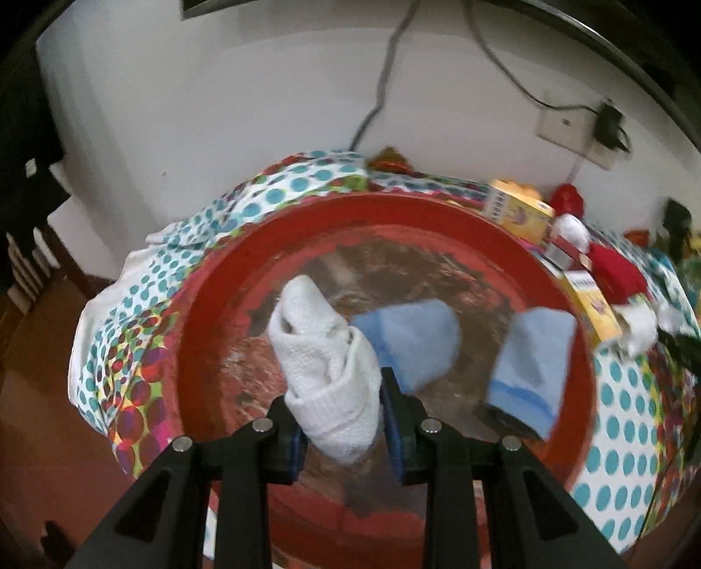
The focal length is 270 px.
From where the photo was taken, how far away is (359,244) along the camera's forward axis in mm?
268

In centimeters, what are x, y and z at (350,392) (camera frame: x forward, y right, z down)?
(8.0, 0.1, 2.8)

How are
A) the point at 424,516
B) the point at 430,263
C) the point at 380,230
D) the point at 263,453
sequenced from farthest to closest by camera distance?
1. the point at 380,230
2. the point at 430,263
3. the point at 424,516
4. the point at 263,453

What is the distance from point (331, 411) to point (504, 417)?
0.462 feet

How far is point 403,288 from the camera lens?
231mm

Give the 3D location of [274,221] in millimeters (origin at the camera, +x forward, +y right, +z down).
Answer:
(239, -68, -76)

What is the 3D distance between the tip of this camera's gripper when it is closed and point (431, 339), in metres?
0.056

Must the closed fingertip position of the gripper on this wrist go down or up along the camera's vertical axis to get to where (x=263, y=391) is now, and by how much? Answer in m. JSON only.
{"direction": "down", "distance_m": 0.027}

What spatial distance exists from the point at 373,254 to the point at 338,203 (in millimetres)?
65

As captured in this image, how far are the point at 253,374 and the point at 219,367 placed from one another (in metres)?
0.028

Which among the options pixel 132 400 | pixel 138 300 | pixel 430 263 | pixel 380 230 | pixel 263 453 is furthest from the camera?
pixel 138 300

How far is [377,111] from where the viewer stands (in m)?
0.325

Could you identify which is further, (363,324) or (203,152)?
(203,152)

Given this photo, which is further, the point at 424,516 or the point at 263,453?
the point at 424,516

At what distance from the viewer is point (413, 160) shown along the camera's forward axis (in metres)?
0.376

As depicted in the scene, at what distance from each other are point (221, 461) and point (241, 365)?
5.14 inches

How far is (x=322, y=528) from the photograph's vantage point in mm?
115

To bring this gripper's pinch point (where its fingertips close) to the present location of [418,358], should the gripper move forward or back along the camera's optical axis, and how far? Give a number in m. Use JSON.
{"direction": "forward", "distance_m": 0.022}

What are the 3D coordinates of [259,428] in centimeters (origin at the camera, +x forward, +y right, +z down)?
(7.1, -2.6, 3.8)

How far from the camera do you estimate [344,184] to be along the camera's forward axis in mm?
311

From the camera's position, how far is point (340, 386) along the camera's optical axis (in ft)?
0.263

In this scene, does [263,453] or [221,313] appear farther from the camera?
[221,313]

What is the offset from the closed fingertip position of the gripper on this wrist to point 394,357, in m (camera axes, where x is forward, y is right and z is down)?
(0.026, 0.029, -0.001)

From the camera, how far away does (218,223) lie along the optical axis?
39.1 cm

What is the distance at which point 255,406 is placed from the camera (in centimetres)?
16.6

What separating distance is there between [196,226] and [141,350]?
0.324 meters

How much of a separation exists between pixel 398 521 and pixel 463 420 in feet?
0.264
